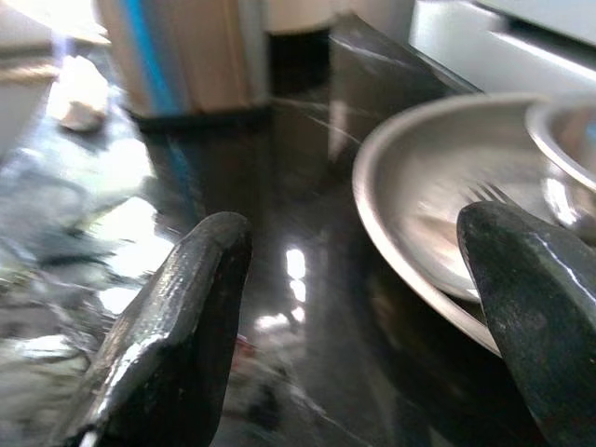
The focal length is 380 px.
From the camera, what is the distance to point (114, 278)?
0.566 feet

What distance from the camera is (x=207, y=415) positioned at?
6.4 centimetres

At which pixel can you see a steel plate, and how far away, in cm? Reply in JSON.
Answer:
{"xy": [438, 205], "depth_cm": 18.8}

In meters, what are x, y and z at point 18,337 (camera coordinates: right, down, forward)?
(-0.117, 0.050, 0.150)

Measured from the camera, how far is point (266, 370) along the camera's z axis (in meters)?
0.137

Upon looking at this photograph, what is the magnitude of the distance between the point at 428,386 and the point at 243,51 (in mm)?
226

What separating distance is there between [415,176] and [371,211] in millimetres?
61

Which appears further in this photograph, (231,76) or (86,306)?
(231,76)

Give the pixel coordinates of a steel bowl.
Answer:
(569, 154)

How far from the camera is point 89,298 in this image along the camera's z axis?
165 millimetres

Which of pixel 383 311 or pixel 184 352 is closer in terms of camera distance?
pixel 184 352

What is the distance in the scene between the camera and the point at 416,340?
143 mm

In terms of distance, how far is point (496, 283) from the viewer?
7.9 cm

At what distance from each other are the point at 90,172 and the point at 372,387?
219mm

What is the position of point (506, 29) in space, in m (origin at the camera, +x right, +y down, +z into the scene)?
(0.173, -0.157, 0.301)

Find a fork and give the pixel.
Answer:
(489, 195)

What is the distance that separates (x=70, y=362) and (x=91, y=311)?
0.078 ft

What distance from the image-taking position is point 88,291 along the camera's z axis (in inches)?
6.58

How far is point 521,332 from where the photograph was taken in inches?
2.77

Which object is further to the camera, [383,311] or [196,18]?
[196,18]
